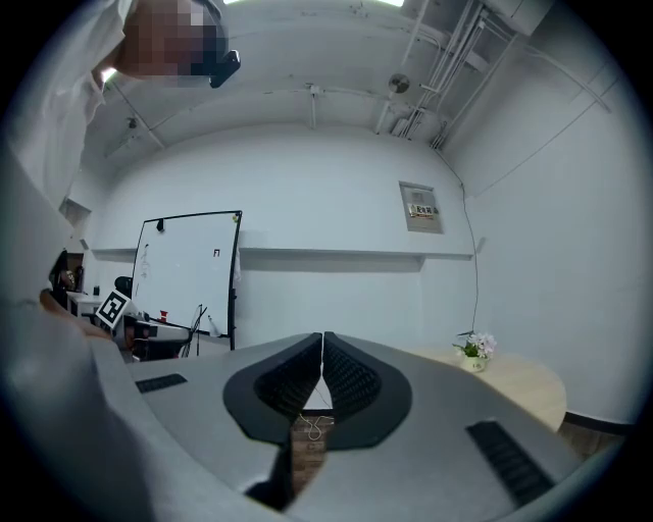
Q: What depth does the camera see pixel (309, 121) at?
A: 1.46 m
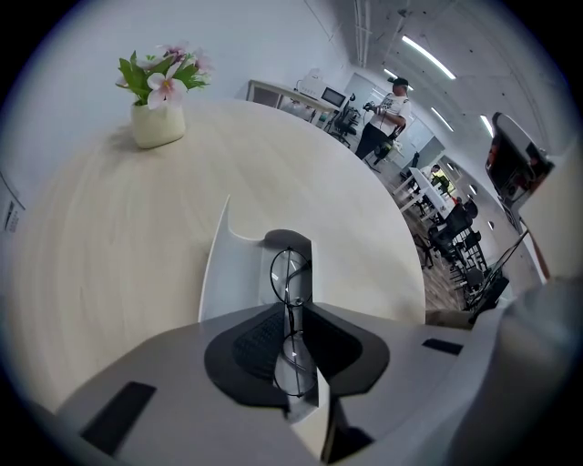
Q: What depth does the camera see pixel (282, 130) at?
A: 0.33 m
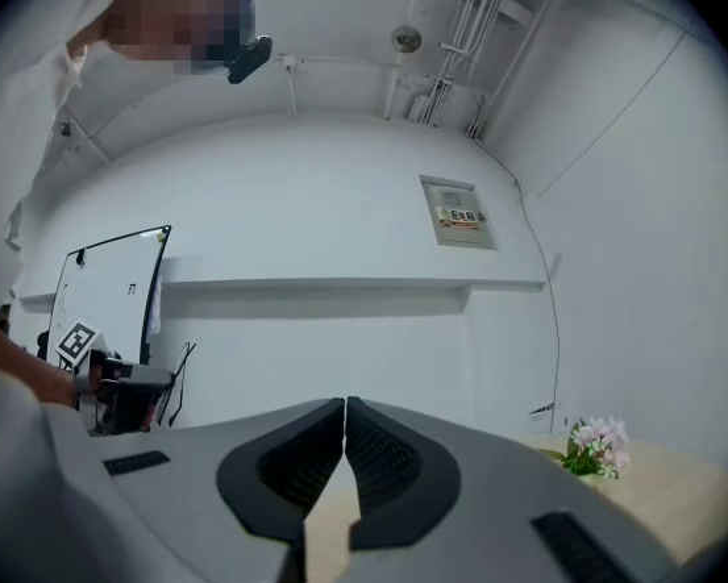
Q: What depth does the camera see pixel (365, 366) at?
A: 0.94 m
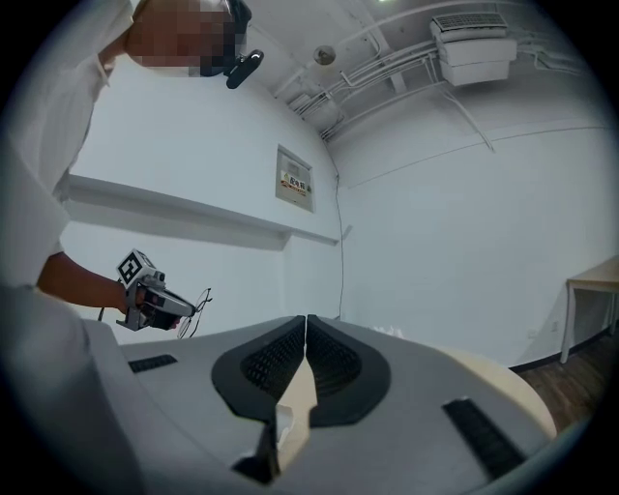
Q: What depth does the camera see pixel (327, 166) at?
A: 1.72 m
